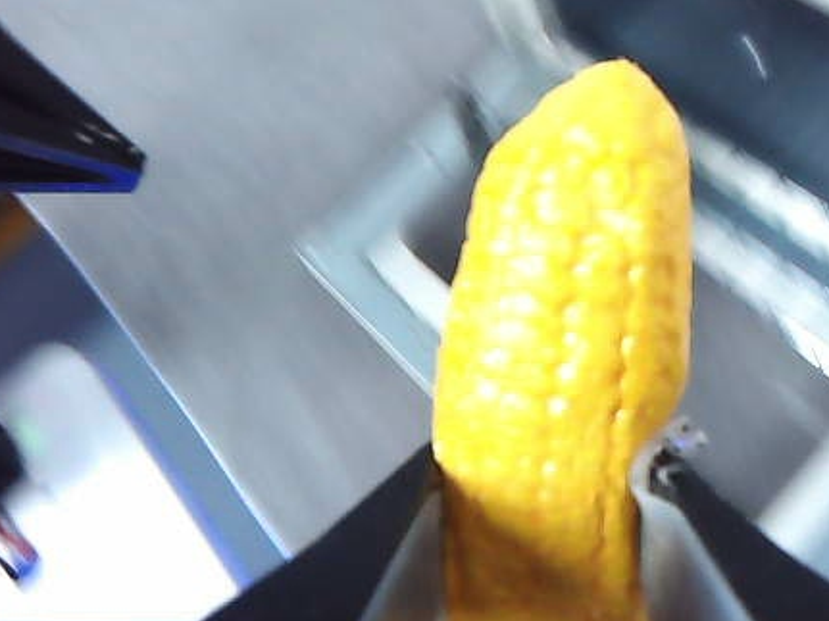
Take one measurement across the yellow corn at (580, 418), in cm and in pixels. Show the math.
Real size: about 3.1 cm
Edges: (434, 401), (661, 428)
Apparent size = sqrt((661 - 434)^2 + (428 - 401)^2) = 229 px
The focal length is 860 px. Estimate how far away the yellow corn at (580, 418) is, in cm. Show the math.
Depth = focal length * real size / apparent size = 860 * 3.1 / 229 = 11.6 cm
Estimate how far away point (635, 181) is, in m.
0.11
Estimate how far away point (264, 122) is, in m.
0.55
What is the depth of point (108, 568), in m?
0.44
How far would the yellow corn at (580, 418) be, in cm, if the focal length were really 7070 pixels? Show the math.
Depth = focal length * real size / apparent size = 7070 * 3.1 / 229 = 95.7 cm
